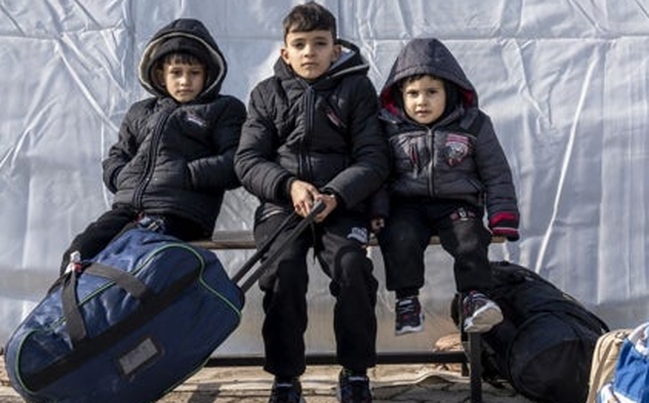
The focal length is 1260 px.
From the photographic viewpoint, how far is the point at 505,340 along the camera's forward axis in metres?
4.25

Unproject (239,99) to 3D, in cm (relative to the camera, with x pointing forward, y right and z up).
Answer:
(484, -33, 39)

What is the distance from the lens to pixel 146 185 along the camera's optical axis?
14.5ft

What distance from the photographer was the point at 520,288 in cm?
440

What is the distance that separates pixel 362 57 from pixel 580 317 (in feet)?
4.02

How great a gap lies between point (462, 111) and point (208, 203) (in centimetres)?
95

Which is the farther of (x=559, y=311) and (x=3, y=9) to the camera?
(x=3, y=9)

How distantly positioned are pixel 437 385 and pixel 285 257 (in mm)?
868

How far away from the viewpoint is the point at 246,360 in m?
4.27

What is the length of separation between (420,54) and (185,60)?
0.87 m

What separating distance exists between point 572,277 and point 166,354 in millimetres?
1809

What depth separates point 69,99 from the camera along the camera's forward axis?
16.2 feet

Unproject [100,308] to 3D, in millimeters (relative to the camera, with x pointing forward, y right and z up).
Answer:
(3598, -629, -300)

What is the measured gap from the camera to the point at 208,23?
16.4ft

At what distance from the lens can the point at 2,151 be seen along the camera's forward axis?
4.94 metres

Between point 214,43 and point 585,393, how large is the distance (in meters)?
1.79

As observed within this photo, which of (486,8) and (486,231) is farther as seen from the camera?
(486,8)

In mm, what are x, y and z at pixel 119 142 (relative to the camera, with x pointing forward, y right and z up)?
(4682, -755, 219)

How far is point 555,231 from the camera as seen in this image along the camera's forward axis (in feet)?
15.8

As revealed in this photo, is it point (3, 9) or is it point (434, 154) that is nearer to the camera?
point (434, 154)

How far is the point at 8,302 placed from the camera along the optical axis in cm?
492
